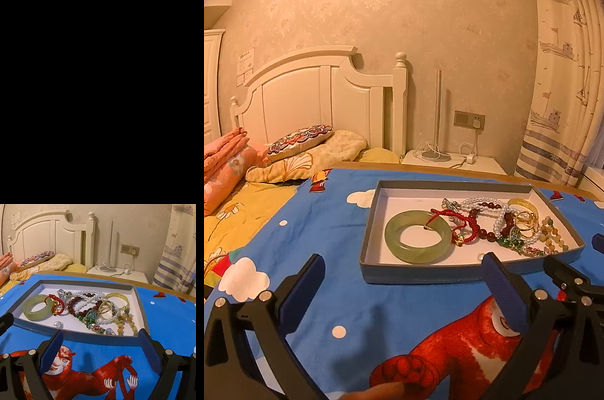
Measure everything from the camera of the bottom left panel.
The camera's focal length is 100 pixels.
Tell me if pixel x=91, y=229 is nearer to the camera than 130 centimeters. yes
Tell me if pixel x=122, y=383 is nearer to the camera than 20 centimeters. yes
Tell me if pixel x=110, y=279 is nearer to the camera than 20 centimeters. no
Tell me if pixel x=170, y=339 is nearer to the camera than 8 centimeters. no
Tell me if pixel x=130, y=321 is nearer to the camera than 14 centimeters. no
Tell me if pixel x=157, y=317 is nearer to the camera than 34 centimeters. yes
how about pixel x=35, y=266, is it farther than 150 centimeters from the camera no
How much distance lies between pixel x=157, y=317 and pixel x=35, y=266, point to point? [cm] about 96.3 centimeters
